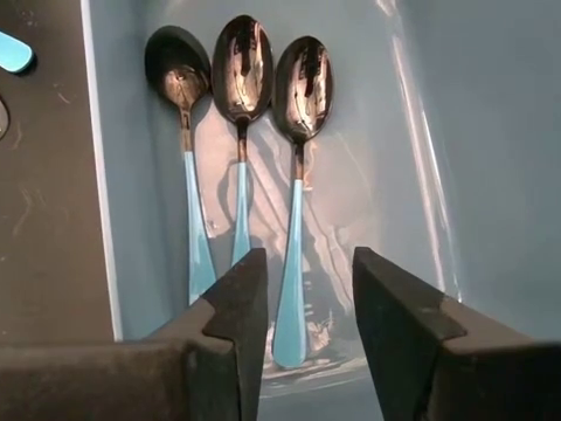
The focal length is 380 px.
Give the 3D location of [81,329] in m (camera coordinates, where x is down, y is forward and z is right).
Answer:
(0.059, 0.186, -0.099)

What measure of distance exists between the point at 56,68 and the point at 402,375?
0.23 meters

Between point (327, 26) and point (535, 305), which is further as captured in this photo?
point (327, 26)

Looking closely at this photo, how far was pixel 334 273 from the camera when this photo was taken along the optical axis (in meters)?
0.21

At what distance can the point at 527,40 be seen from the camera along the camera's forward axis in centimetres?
17.9

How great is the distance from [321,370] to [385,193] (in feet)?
0.34

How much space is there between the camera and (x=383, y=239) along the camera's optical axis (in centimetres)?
21.3

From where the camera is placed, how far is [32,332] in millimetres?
183

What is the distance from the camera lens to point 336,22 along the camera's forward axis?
0.758 feet

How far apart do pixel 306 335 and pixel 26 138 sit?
181 mm

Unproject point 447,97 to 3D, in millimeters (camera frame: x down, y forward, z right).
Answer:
(-66, 226, 98)

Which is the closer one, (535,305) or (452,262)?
(535,305)

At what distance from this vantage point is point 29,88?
20.2cm

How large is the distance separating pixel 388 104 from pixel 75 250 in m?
0.19

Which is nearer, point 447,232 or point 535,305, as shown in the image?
point 535,305

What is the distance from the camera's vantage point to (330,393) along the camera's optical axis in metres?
0.20

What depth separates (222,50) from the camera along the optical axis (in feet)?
0.64

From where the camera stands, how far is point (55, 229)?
192 millimetres

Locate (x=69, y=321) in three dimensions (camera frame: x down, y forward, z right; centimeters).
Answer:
(5.5, 18.6, -10.5)

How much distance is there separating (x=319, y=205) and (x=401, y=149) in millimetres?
60

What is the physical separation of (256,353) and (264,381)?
0.410 feet
